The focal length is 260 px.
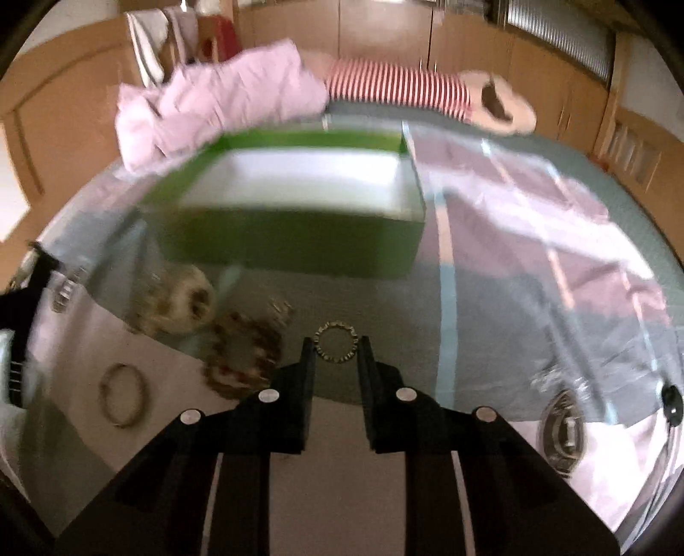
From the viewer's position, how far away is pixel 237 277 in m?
0.242

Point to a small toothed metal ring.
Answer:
[335,346]

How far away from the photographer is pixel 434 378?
17.9cm

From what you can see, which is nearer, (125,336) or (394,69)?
(125,336)

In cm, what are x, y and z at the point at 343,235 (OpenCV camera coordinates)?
(0.4, -3.4, 20.7)

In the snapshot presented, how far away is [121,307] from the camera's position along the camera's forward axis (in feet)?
0.687

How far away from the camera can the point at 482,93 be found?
634mm

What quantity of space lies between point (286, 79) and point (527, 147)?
743 millimetres

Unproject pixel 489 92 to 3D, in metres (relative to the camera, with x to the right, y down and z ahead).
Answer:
(0.519, -0.638, 0.617)

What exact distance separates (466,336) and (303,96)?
0.614 meters

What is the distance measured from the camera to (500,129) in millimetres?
630

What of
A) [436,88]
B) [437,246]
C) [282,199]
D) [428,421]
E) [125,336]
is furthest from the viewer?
[436,88]

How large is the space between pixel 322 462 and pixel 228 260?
0.652 feet

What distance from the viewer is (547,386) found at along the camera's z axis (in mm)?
161

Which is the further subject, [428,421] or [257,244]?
[257,244]

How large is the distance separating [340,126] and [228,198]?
0.351 m

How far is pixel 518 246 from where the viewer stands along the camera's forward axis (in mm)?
276

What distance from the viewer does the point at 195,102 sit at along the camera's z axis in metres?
0.439
